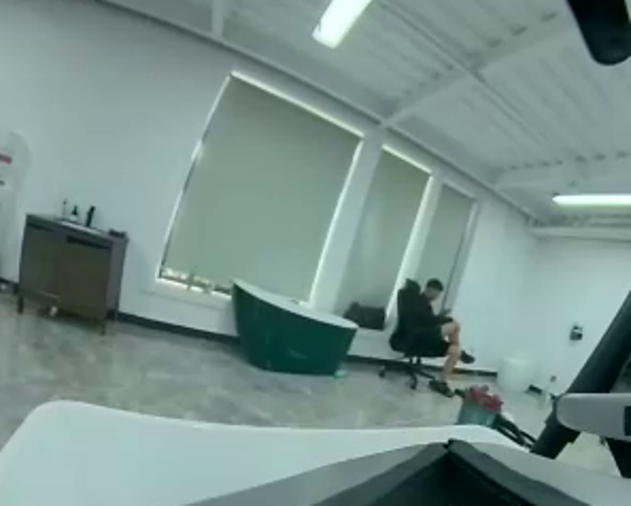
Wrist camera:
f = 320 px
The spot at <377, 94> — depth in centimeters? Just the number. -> 353
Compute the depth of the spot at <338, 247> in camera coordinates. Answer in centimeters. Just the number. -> 394
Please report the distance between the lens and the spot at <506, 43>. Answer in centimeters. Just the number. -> 189
